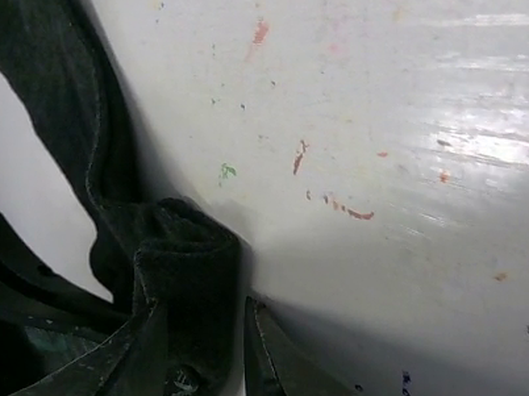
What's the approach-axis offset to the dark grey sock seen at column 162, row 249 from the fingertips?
1.3 cm.
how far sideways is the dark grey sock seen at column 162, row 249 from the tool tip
1.2 cm left.
